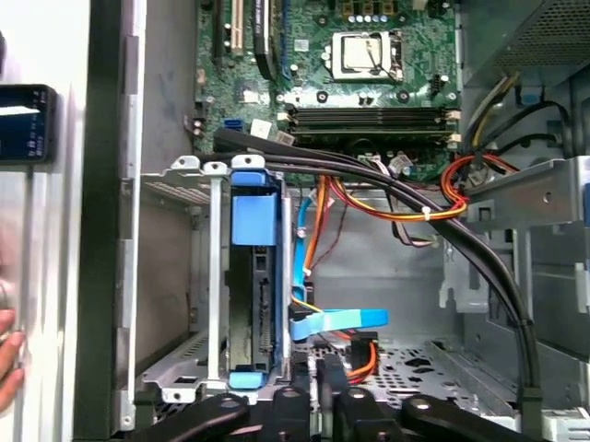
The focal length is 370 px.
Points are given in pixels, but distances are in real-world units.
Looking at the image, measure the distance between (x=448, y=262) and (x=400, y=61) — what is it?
7.45 inches

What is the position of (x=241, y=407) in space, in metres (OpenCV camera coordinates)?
(-0.015, 0.052, 0.104)

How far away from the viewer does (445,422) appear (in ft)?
0.313

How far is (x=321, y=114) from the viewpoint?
331 millimetres

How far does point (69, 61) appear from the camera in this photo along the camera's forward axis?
14.55 inches

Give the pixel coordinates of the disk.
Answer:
[253,275]

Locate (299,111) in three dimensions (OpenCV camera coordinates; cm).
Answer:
(0.3, -10.4, 33.2)

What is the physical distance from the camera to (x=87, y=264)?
0.179 metres

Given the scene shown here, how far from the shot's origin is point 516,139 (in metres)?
0.337

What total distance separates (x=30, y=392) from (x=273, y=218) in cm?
33.5

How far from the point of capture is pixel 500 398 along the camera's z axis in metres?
0.197

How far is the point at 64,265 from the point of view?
0.357 metres

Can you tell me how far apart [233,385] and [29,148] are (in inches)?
12.77

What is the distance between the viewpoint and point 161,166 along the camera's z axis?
27.7 cm

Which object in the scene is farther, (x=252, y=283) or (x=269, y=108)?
(x=269, y=108)

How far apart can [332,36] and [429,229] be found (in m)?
0.204

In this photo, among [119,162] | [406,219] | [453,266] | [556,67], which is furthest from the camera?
[556,67]

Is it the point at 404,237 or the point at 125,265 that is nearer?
the point at 125,265
